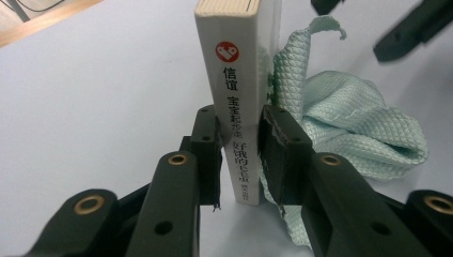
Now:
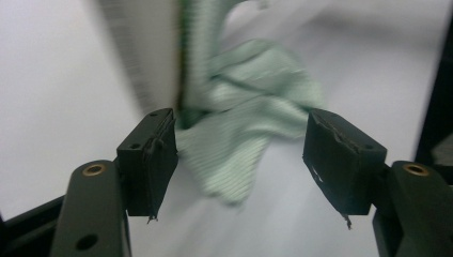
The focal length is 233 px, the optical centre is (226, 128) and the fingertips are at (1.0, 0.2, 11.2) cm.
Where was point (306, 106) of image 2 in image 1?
[399, 147]
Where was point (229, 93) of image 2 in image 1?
[314, 132]
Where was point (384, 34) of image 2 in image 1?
out of view
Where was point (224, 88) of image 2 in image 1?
[310, 127]
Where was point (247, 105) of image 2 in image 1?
[331, 143]
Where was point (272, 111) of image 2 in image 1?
[357, 151]
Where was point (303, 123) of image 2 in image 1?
[397, 165]
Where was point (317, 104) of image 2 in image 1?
[417, 146]
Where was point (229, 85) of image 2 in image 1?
[312, 124]
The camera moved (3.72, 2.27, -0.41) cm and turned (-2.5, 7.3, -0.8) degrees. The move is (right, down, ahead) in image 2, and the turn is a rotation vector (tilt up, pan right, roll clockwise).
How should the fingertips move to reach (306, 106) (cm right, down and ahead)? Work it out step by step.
Match in image 1: (399, 147)
Lens distortion: small
Corrected for the turn = (399, 147) rotated by (2.5, -7.3, 0.8) degrees = (356, 138)
Shift in x = 356 - 306 = 50 px
Pixels from centre = 356 - 226 = 130 px
Depth = (focal length * move right - pixels from centre * move ahead) / shift = (233 * 3.72 - 130 * (-0.41)) / 50 = (866.76 - (-53.3)) / 50 = 920.06 / 50 = 18.4 cm
Right of the camera = (x - centre x) * depth / focal length = (306 - 226) * 18.4 / 233 = 6.3 cm
Down from the camera = (y - centre y) * depth / focal length = (106 - 128) * 18.4 / 233 = -1.7 cm
From the fingertips = (right, down, depth) - fingertips = (6.3, -1.7, 18.4) - (1.0, 0.2, 11.2) = (5.3, -1.9, 7.2) cm
Is that point where the fingertips would close? no
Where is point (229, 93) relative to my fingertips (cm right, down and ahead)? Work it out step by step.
Match in image 1: (314, 132)
Lens distortion: small
Corrected for the turn = (314, 132) rotated by (2.5, -7.3, 0.8) degrees = (281, 123)
Shift in x = 281 - 229 = 52 px
Pixels from centre = 281 - 226 = 55 px
Depth = (focal length * move right - pixels from centre * move ahead) / shift = (233 * 3.72 - 55 * (-0.41)) / 52 = (866.76 - (-22.55)) / 52 = 889.31 / 52 = 17.1 cm
Right of the camera = (x - centre x) * depth / focal length = (229 - 226) * 17.1 / 233 = 0.2 cm
Down from the camera = (y - centre y) * depth / focal length = (93 - 128) * 17.1 / 233 = -2.6 cm
From the fingertips = (right, down, depth) - fingertips = (0.2, -2.6, 17.1) - (1.0, 0.2, 11.2) = (-0.8, -2.8, 5.9) cm
Is that point where the fingertips would close? no
